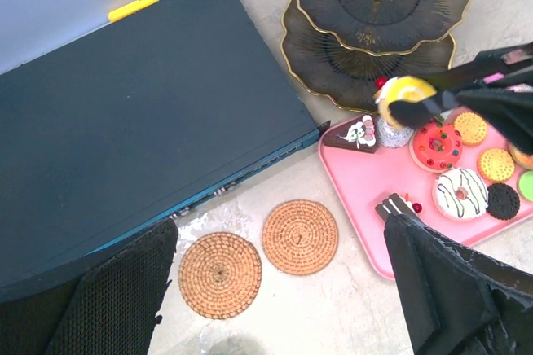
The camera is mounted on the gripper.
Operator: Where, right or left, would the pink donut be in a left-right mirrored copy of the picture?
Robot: left
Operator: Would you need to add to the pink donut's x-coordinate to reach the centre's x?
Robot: no
